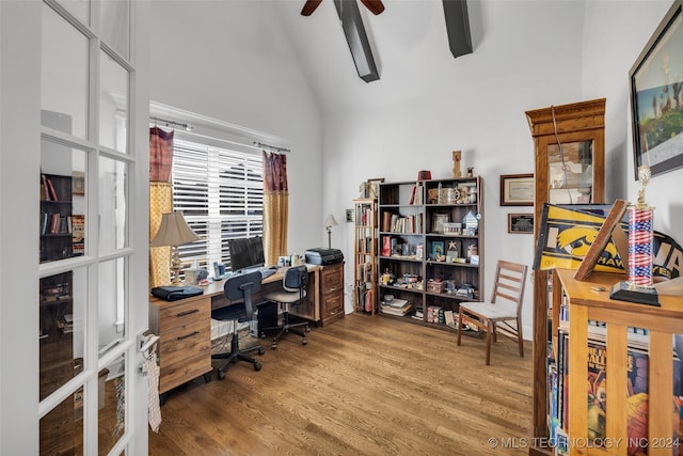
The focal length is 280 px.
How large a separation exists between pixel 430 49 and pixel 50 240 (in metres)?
3.77

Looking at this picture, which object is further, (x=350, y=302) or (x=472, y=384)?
(x=350, y=302)

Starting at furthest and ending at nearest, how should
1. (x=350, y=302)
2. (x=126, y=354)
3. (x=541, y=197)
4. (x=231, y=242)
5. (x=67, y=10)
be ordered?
1. (x=350, y=302)
2. (x=231, y=242)
3. (x=541, y=197)
4. (x=126, y=354)
5. (x=67, y=10)

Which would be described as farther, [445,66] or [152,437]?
[445,66]

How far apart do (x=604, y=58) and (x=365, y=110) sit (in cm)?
277

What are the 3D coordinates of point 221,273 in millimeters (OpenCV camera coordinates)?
(-1288, 492, 2990)

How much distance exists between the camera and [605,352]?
27.5 inches

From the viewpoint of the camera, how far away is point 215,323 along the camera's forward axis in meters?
3.21

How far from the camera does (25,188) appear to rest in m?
0.52

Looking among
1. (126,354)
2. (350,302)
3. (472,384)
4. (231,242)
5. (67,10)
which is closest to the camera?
(67,10)

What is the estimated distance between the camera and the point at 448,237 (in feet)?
11.7

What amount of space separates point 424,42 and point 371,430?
3813 millimetres

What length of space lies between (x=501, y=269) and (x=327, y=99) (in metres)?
3.44

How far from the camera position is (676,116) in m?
0.90

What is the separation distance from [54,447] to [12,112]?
77 cm

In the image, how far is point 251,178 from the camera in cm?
364

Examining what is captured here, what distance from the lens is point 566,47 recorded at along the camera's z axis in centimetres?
282

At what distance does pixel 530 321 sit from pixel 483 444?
190 centimetres

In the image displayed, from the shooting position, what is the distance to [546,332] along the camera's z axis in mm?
1520

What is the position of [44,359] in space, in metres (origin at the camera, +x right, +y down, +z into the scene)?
(-0.66, 0.29, 0.62)

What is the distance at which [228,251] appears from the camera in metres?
3.13

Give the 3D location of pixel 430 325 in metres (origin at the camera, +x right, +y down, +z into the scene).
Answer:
(1.11, 1.21, 3.48)

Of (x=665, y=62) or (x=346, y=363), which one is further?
(x=346, y=363)
